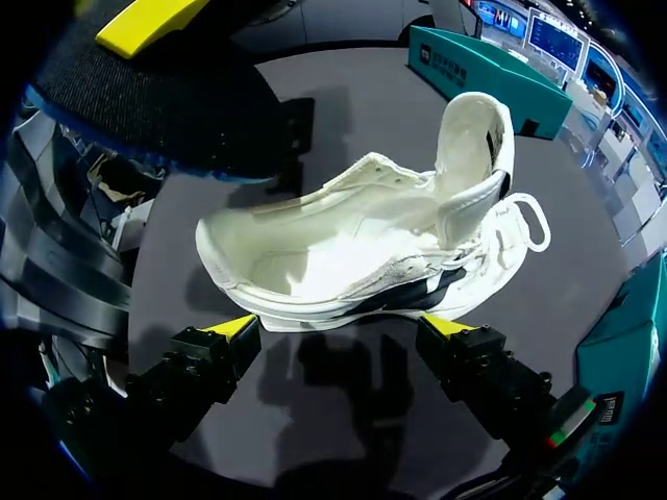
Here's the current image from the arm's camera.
[INFO] more distant of point (292, 67) / point (306, 344): point (292, 67)
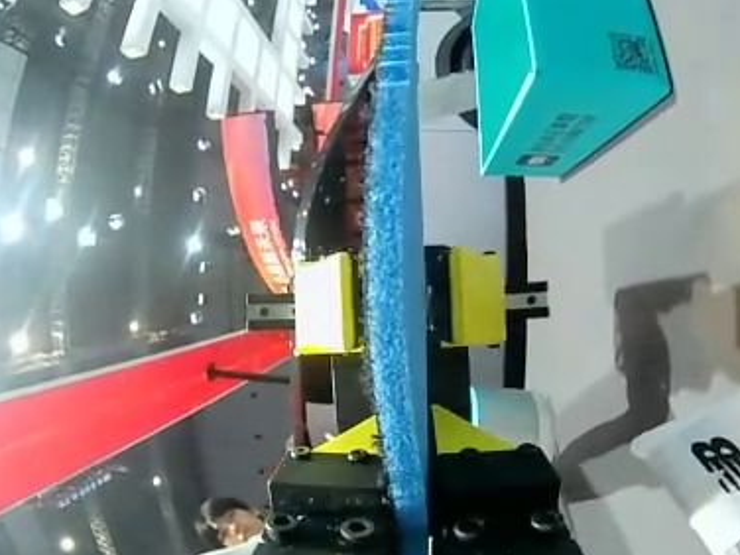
[INFO] more distant of point (286, 93) / point (95, 117): point (286, 93)
